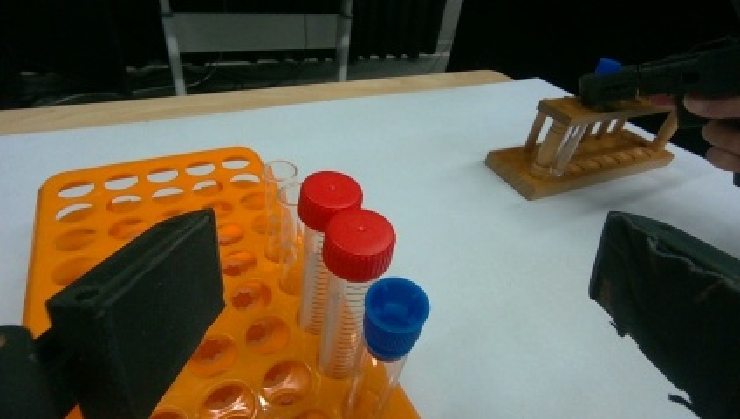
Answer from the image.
Is the surface at (173, 180) or the surface at (96, 58) the nearer one? The closer one is the surface at (173, 180).
Is the surface at (156, 327) or the surface at (360, 297) the nearer one? The closer one is the surface at (156, 327).
Is the surface at (84, 79) or the surface at (325, 255) the nearer one? The closer one is the surface at (325, 255).
Between the surface at (96, 58) and the surface at (360, 297), what's the distance in inches? Just about 68.6 inches.
How far does the surface at (349, 364) lie from the point of view of this shot in inches? Maybe 5.6 inches.
Give me the direct distance from the surface at (156, 327) to the surface at (325, 255). In inches, please. I'd say 2.0 inches.
